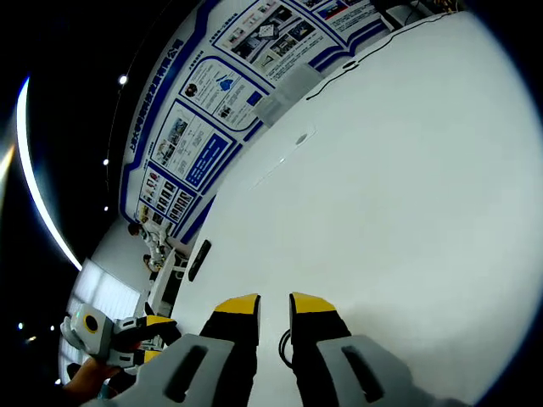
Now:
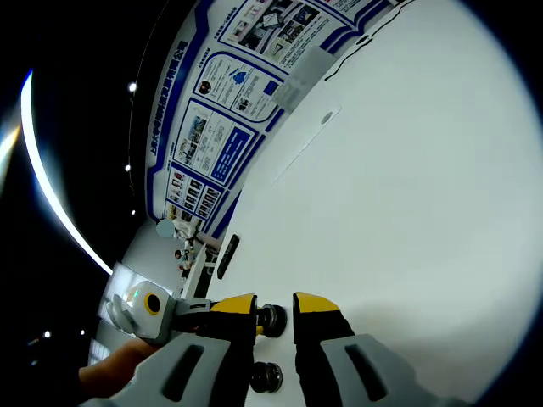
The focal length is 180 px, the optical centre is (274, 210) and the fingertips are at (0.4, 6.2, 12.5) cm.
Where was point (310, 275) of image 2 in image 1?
[287, 278]
